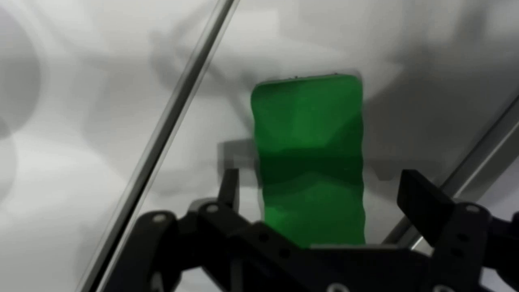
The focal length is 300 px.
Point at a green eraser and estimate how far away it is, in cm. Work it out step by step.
Position in the image: (312, 122)
Opposite edges: (258, 162), (362, 158)
Size in pixels = √((362 − 258)² + (162 − 158)²) = 104 px
Physical size ≈ 5.7 cm
Depth = focal length × physical size / size in pixels = 300 × 5.7 / 104 = 16.4 cm
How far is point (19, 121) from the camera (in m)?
0.178
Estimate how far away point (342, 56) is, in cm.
16.3
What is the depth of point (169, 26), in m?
0.162
